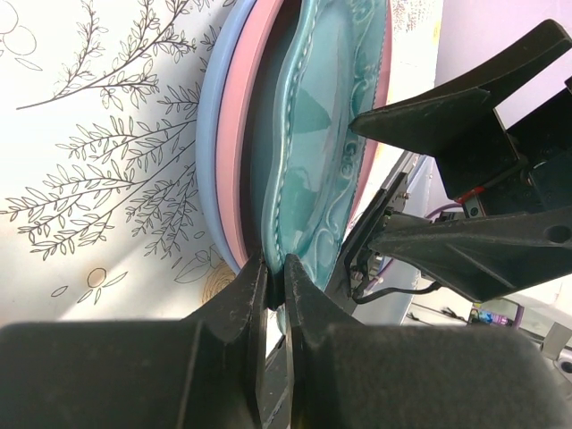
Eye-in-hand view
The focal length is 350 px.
I'm trying to tell which is farther from the camera, point (277, 365) or point (45, 121).
Answer: point (277, 365)
Please estimate how far point (239, 254) lies from point (277, 365). Give it in millimetres.
Answer: 200
depth of point (535, 247)
Give it in millimetres.
Answer: 172
What's the z-distance of point (239, 254) from the camera? Give it in millimetres.
Answer: 158
How far away from the viewer does point (235, 285) sit? Give it in millimetres.
Answer: 104
how far point (235, 285) from point (32, 271)
Give it in millimetres.
Answer: 76
Judging by depth only, is point (32, 271) nearer to the viewer than point (476, 121)? Answer yes or no.
Answer: yes
Could you tell me how far apart point (45, 121) and point (535, 247) really are? Give it in millimetres.
Answer: 217
